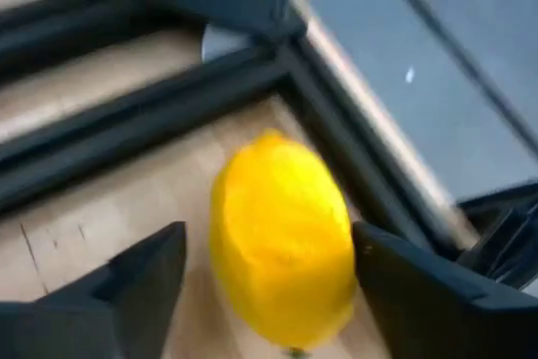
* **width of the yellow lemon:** 1.7 in
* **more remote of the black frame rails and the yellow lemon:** the black frame rails
